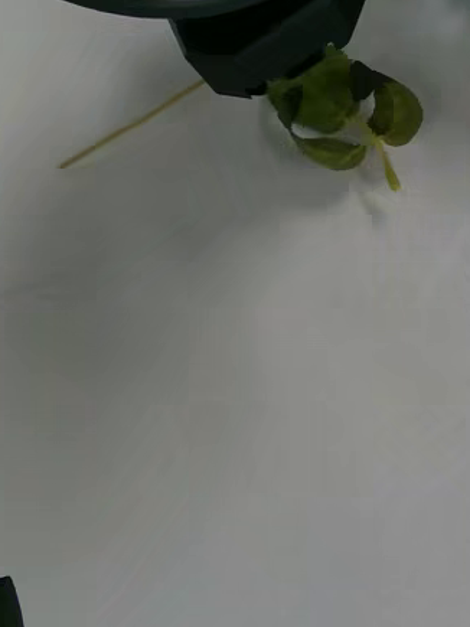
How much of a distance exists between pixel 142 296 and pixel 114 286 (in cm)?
1.5

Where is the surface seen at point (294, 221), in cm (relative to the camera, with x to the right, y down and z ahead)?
(2.7, -4.2, 25.4)

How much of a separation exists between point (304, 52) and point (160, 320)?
0.406ft

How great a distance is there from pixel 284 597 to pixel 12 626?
13.7 cm

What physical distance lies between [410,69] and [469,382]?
5.94 inches

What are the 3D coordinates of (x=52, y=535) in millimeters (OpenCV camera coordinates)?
(-75, 91, 233)

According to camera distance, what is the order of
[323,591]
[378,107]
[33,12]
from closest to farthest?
1. [323,591]
2. [378,107]
3. [33,12]

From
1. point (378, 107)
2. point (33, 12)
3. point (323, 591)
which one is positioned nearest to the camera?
point (323, 591)

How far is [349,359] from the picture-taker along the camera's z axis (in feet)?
0.76

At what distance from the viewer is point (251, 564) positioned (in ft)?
0.71

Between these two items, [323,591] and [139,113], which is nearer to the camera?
[323,591]

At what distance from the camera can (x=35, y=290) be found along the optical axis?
0.879 feet

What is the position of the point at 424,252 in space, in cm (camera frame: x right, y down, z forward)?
(8.1, -2.6, 24.0)

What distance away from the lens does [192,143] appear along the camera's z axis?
0.28m

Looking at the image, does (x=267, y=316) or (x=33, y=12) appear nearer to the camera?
(x=267, y=316)

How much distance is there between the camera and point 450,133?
0.831ft

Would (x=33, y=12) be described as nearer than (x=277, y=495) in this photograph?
No

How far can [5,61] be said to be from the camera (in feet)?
1.03

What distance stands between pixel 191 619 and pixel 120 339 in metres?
0.12

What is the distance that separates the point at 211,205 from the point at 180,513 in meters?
0.14

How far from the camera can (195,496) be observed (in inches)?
8.97

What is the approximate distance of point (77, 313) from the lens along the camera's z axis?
0.855 feet

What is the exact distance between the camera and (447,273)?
0.23m
